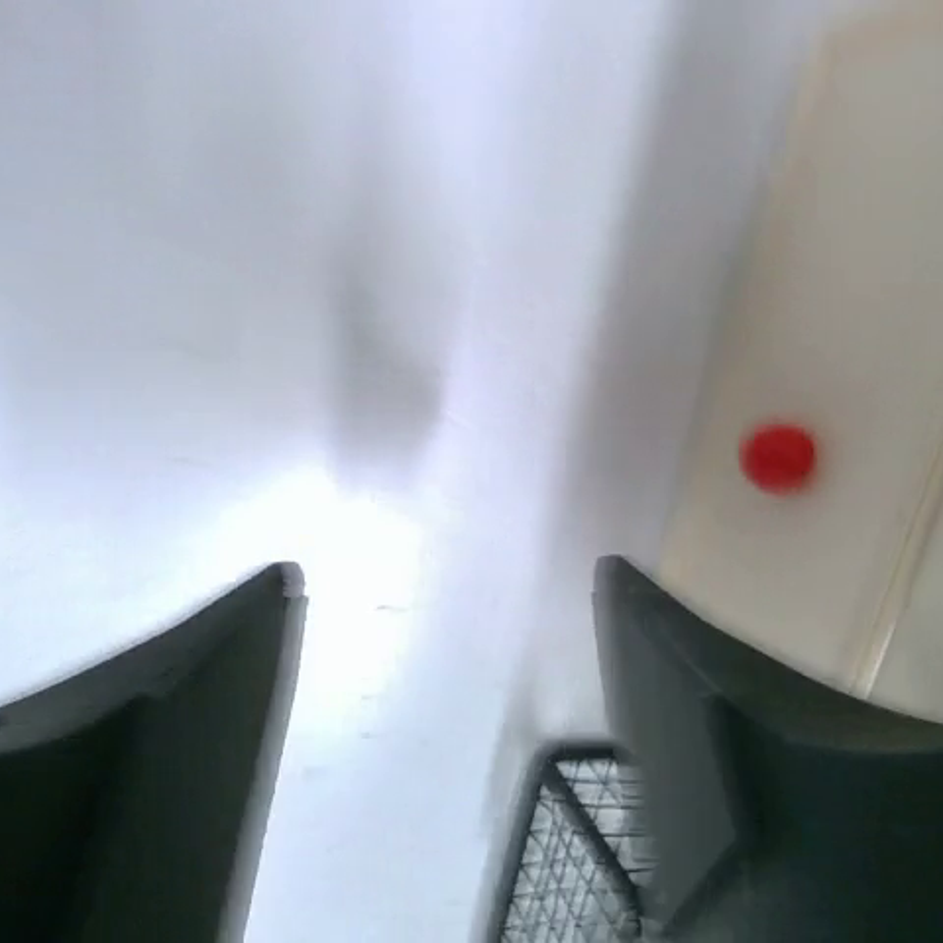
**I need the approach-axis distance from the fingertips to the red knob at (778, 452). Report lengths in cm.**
6.5 cm

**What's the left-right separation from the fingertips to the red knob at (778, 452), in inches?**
Right by 3.6 in

